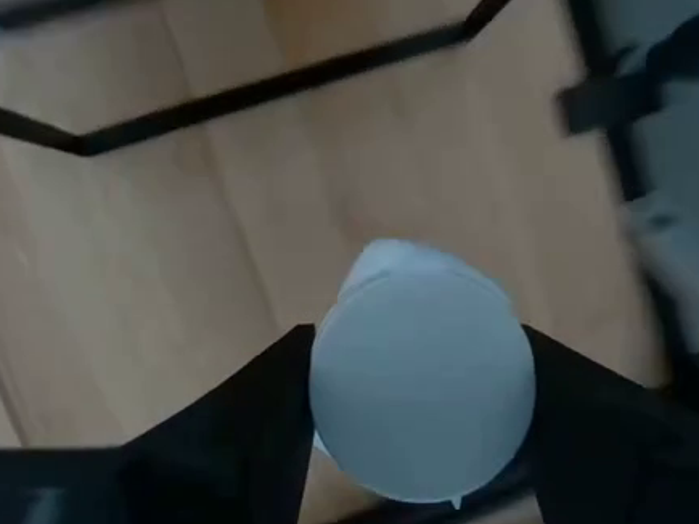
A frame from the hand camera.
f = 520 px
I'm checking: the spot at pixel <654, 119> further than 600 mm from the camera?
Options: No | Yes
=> No
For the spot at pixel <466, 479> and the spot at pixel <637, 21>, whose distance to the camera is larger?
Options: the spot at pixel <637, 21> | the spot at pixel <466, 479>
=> the spot at pixel <637, 21>
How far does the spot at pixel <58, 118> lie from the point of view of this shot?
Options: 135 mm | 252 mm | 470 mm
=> 252 mm
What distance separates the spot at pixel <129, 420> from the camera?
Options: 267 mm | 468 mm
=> 267 mm
